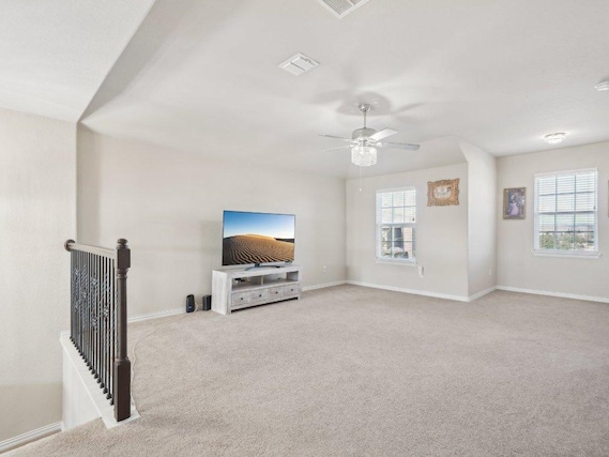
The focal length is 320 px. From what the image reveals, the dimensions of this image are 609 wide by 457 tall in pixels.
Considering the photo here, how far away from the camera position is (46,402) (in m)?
3.37

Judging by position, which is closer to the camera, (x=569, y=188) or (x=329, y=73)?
(x=329, y=73)

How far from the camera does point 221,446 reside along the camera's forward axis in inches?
68.0

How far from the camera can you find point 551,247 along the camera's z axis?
550 centimetres

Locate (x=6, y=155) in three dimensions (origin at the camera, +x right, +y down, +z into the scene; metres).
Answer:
(-2.97, -0.73, 3.18)

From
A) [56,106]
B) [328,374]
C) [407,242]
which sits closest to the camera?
[328,374]

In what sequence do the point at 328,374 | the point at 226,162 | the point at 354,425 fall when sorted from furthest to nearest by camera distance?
1. the point at 226,162
2. the point at 328,374
3. the point at 354,425

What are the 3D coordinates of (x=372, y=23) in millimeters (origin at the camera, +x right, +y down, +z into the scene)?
(443, -1330, 2037)

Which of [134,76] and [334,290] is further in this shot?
[334,290]

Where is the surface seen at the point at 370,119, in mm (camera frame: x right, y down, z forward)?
(791, -1304, 3754)

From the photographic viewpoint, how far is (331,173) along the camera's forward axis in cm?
657

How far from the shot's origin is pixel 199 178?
4869 mm

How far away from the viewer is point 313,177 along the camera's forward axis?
6.44 m

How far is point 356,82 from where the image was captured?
2.84 m

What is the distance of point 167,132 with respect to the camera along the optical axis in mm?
4012

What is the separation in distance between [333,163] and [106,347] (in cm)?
468

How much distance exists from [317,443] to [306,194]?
195 inches

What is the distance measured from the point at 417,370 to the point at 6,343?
394 centimetres

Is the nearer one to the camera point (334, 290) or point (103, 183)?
point (103, 183)

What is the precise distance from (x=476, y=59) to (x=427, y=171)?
11.1 ft

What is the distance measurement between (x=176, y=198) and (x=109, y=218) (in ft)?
2.92

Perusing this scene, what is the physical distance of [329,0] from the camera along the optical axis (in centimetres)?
178

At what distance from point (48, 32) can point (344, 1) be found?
1776mm
